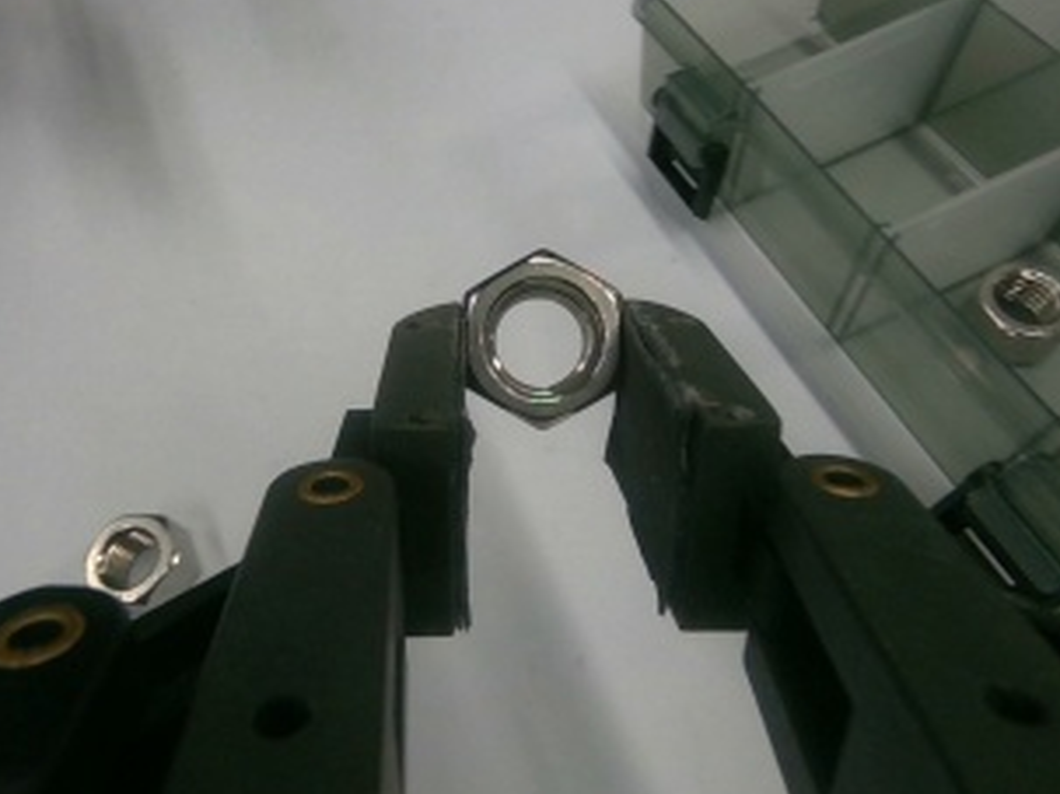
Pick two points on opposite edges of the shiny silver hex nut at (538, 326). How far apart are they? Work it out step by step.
Physical size ≈ 2.2 cm
Endpoints: (507, 271), (584, 405)
Size in pixels = √((584 − 507)² + (405 − 271)²) = 155 px
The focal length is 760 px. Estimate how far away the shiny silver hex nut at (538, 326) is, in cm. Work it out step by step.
Depth = focal length × physical size / size in pixels = 760 × 2.2 / 155 = 10.8 cm
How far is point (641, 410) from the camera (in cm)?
9.3
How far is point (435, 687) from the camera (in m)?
0.16
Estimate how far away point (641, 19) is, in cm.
19.7
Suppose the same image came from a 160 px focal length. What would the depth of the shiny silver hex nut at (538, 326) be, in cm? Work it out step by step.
Depth = focal length × physical size / size in pixels = 160 × 2.2 / 155 = 2.3 cm
